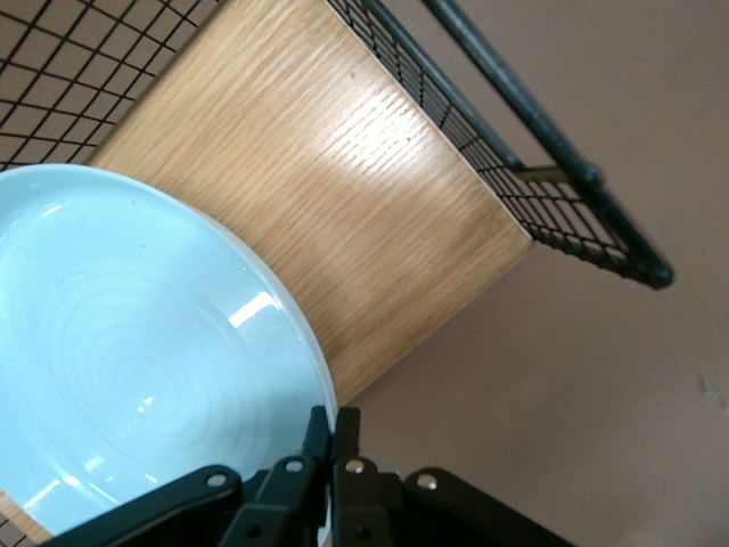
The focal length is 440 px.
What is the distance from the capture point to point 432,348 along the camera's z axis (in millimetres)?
375

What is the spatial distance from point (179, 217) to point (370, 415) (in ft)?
0.964

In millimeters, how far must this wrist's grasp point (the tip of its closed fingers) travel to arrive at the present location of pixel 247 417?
39

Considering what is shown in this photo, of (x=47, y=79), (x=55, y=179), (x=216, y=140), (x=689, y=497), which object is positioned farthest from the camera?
(x=689, y=497)

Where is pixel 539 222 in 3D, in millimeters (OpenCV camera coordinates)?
(123, -38, 315)

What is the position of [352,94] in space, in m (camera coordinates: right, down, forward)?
(-0.005, -0.066, 0.160)

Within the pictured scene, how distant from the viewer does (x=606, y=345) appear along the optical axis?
36.5 cm

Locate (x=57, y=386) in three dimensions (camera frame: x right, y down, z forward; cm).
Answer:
(-13.5, 4.8, 18.9)

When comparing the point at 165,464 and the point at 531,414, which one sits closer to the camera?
the point at 165,464

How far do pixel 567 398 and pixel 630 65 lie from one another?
265 mm

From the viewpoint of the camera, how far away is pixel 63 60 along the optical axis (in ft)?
1.077

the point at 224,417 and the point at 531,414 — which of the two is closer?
the point at 224,417

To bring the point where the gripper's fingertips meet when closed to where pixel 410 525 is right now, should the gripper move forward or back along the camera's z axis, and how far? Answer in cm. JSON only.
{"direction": "back", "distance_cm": 5.6}

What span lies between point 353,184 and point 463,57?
0.203 meters

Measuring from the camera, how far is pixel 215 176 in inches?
6.75

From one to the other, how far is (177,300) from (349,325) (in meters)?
0.068

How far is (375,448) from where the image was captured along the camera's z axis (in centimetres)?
40.4

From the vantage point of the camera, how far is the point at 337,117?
162mm

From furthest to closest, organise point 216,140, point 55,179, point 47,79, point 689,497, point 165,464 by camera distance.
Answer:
point 689,497
point 47,79
point 165,464
point 216,140
point 55,179

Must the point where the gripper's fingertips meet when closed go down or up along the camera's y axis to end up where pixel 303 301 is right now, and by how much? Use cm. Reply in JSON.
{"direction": "up", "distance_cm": 4.9}

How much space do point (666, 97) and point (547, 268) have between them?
147mm

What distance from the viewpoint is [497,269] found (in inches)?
6.86

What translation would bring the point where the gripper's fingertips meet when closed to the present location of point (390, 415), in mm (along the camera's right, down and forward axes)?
(31, 65, 229)

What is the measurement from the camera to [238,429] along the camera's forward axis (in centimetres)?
17.8

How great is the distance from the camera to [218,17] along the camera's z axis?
15.8 cm

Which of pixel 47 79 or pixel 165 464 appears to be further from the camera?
pixel 47 79

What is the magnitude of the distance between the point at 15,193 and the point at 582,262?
0.353 m
